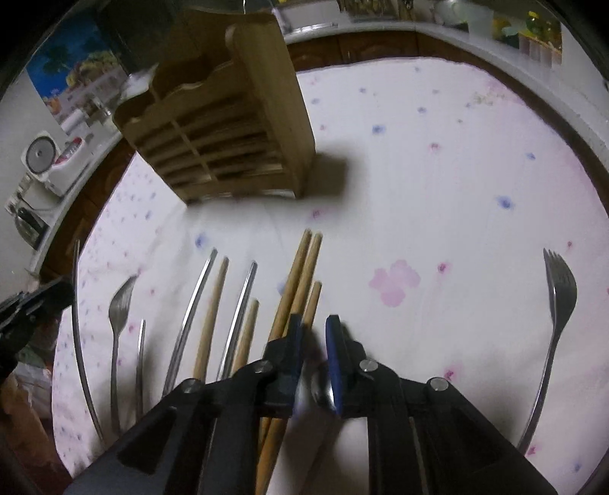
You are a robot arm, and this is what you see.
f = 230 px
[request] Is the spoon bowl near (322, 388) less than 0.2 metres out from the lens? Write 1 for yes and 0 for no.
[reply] 1
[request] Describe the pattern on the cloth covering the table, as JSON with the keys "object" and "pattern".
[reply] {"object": "tablecloth", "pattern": "floral"}
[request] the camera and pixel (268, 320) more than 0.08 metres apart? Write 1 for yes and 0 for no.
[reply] 1
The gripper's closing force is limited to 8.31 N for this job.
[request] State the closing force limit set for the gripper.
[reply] 8.31 N
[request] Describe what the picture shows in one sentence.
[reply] A black gripper reaches over a table with a flowered cloth, where forks, chopsticks and other utensils lie near a wooden slatted holder in a kitchen.
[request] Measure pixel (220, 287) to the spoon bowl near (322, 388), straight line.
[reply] ~0.098 metres
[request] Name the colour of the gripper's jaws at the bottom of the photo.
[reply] Black
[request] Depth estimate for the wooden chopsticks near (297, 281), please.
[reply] ~0.145 metres
